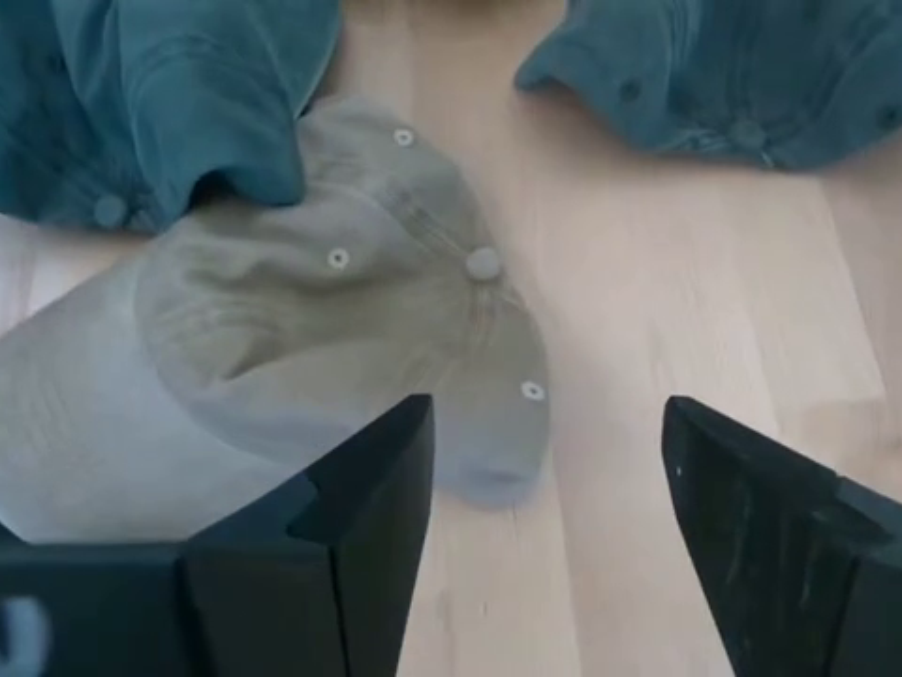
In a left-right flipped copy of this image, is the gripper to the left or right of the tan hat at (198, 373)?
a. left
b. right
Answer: a
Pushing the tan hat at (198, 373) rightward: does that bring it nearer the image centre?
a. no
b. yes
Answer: b
